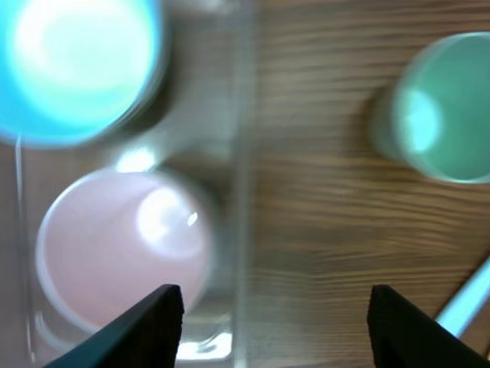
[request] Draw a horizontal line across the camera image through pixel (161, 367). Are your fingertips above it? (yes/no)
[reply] yes
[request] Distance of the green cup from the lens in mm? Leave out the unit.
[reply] 221
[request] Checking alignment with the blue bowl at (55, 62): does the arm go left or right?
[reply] left
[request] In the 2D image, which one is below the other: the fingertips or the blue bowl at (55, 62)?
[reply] the fingertips
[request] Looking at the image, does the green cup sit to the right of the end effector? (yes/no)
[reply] yes
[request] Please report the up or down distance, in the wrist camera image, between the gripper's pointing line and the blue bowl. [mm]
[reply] 53 up
